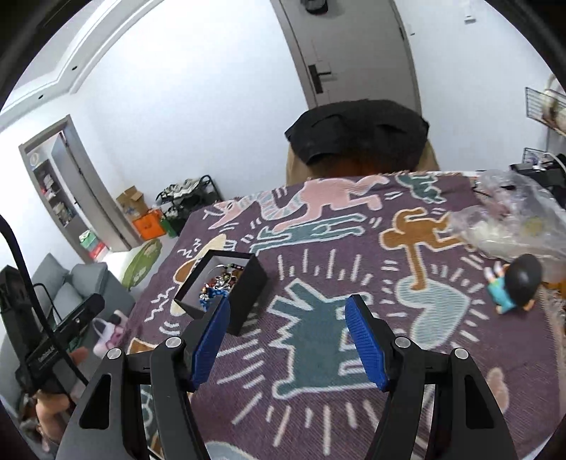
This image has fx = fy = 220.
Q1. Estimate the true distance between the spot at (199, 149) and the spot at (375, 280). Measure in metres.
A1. Roughly 1.94 meters in a straight line.

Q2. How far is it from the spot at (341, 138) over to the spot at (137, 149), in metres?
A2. approx 2.18 meters

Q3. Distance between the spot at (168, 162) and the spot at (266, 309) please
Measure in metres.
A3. About 2.13 meters.

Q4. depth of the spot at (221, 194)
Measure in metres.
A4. I'd say 2.07 meters.

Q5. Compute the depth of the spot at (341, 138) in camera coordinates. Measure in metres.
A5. Roughly 0.62 meters from the viewpoint.

